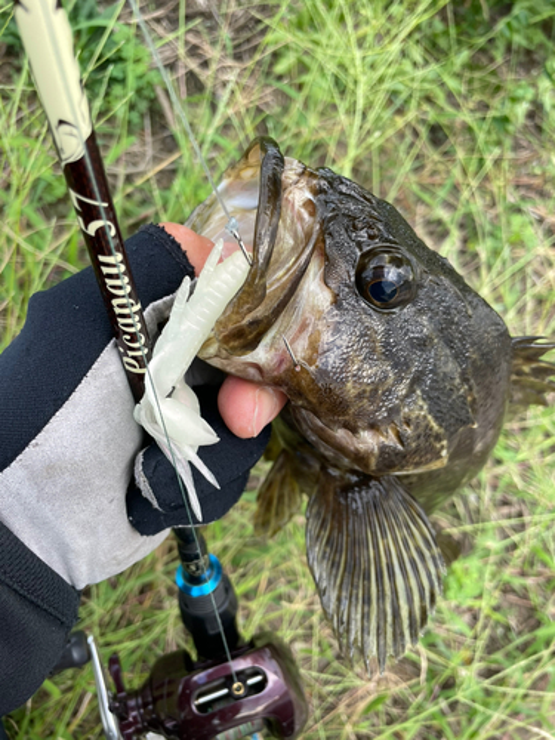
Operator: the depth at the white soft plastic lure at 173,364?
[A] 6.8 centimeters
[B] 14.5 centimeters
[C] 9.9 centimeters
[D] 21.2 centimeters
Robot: [D]
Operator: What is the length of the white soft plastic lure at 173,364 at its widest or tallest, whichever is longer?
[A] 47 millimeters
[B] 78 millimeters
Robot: [B]
